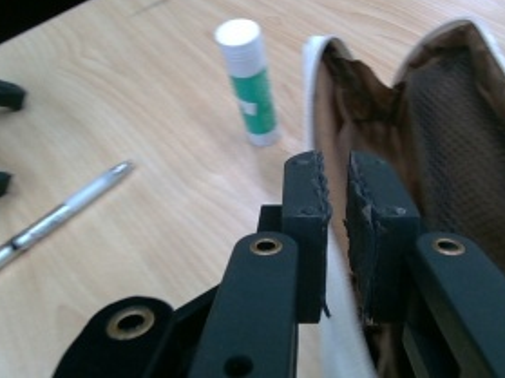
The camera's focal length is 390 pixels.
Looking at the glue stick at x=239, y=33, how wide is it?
Probably around 0.9 inches.
